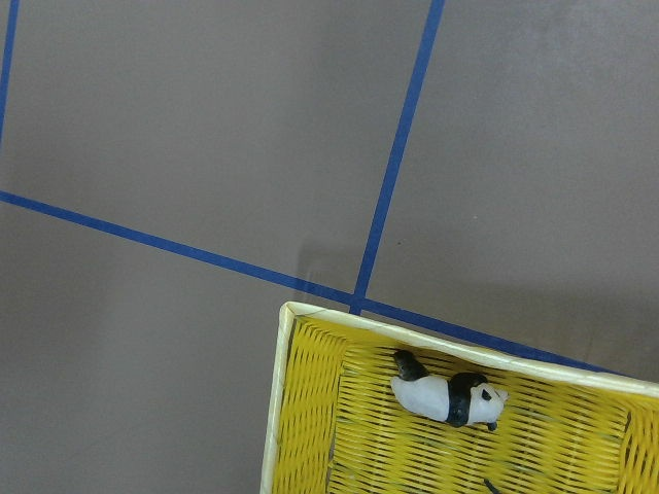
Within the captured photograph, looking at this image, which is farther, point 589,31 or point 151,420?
point 151,420

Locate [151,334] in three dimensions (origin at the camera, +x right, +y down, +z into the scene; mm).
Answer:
(-170, 86, 455)

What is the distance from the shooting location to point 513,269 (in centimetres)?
37.3

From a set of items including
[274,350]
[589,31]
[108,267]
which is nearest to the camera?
[589,31]

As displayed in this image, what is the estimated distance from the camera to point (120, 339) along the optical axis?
1.521ft

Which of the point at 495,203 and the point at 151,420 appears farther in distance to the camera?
the point at 151,420

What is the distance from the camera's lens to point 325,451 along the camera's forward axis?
16.15 inches

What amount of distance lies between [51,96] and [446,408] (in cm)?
45.7

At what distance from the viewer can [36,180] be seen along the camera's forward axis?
47.3 cm

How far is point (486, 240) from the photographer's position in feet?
1.234

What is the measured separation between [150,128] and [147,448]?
30.9 centimetres

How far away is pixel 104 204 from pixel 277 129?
188mm

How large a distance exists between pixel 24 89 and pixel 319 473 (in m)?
0.462

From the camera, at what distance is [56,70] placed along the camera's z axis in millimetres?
458

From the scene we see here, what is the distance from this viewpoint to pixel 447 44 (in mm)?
372

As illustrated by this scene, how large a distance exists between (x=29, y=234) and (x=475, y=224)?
432 millimetres

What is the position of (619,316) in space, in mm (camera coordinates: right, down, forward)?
(218, 54, 357)

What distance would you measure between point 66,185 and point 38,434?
10.38 inches

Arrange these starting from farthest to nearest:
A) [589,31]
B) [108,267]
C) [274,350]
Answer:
[108,267]
[274,350]
[589,31]

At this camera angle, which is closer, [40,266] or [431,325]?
[431,325]

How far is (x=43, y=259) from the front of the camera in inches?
18.82

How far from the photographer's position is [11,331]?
19.47 inches

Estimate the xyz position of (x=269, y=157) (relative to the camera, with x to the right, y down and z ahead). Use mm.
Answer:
(-53, -76, 414)
